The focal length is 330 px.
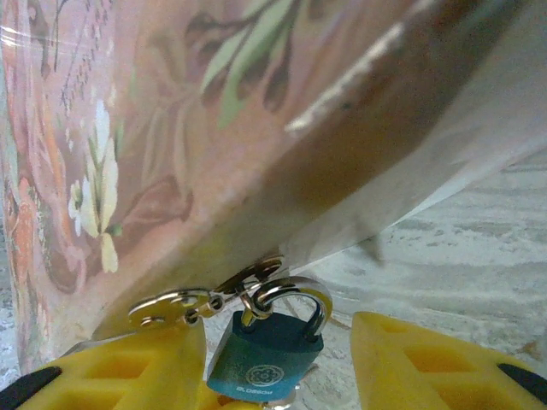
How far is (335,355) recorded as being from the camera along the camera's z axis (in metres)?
0.13

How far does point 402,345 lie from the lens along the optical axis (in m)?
0.07

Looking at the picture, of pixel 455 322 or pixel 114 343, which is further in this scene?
pixel 455 322

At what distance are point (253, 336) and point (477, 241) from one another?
0.07m

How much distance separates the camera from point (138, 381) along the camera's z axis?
6.1 centimetres

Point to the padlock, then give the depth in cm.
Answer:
(267, 354), 8.4 cm

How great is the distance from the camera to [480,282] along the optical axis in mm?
93

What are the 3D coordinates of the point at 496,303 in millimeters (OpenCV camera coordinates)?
(61, 27, 91)

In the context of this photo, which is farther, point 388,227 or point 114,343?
point 388,227

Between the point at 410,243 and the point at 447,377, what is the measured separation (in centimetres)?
5.3

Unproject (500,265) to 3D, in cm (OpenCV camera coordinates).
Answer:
(6.1, 1.6, 9.0)

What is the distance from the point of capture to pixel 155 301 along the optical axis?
2.71 inches

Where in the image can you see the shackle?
(295, 290)

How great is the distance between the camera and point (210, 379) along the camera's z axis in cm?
9.1

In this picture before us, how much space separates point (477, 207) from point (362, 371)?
55 mm

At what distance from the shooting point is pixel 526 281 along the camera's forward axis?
0.282 ft

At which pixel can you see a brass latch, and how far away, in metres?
[175, 303], 0.071 metres

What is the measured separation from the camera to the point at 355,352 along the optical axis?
90 millimetres

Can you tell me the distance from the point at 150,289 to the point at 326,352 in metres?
0.09

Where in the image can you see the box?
(171,128)

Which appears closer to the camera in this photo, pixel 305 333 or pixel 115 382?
pixel 115 382
